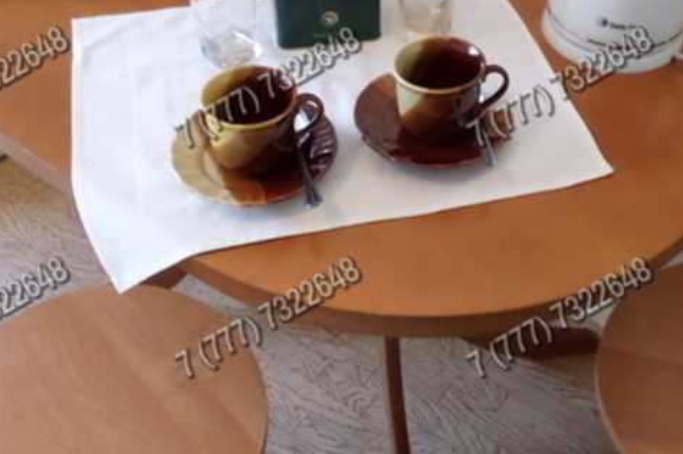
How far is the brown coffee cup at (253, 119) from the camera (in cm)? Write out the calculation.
Opposite edges: (199, 119), (321, 119)
Real size: about 10.6 cm
Size in the image = 321 - 199 = 122 px
Focal length: about 830 px
Distance from the camera = focal length * real size / size in the image = 830 * 10.6 / 122 = 72.1 cm
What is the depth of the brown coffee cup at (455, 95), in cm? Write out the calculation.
Opposite edges: (394, 84), (509, 84)
Real size: about 10.5 cm
Size in the image = 509 - 394 = 115 px
Distance from the camera = focal length * real size / size in the image = 830 * 10.5 / 115 = 75.8 cm
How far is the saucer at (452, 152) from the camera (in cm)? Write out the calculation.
Opposite edges: (357, 97), (500, 147)
Real size: about 14.1 cm
Size in the image = sqrt((500 - 357)^2 + (147 - 97)^2) = 151 px
Distance from the camera = focal length * real size / size in the image = 830 * 14.1 / 151 = 77.5 cm
